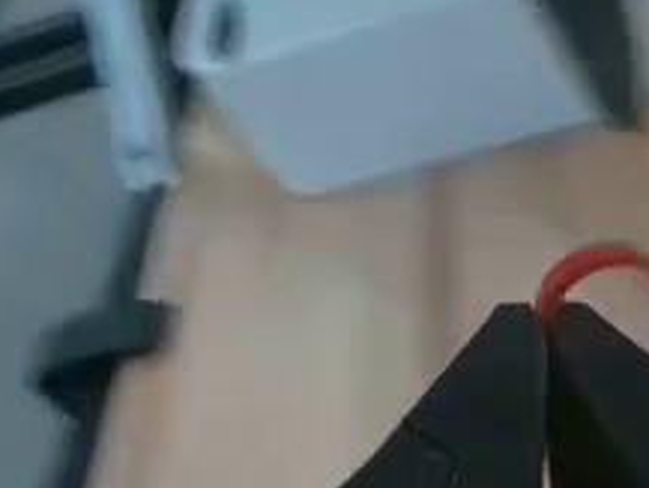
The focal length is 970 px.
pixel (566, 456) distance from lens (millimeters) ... 88
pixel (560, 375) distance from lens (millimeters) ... 87
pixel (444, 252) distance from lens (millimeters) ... 382
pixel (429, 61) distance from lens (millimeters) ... 375
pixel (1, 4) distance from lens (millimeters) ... 2961
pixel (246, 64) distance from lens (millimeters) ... 378
